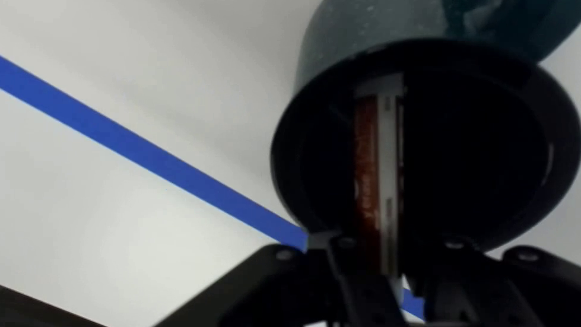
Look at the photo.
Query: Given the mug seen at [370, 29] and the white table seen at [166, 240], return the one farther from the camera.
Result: white table
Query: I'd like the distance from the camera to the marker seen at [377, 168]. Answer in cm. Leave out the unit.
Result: 15.1
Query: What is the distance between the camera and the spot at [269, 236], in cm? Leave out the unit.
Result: 33.1
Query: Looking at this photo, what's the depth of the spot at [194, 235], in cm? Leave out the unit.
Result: 33.8
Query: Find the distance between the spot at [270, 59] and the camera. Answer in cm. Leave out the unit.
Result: 23.0
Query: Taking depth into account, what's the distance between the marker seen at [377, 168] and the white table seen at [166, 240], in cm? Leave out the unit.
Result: 24.0
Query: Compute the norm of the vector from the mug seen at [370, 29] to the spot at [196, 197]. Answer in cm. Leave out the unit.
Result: 21.0
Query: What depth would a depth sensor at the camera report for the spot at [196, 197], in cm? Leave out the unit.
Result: 30.9
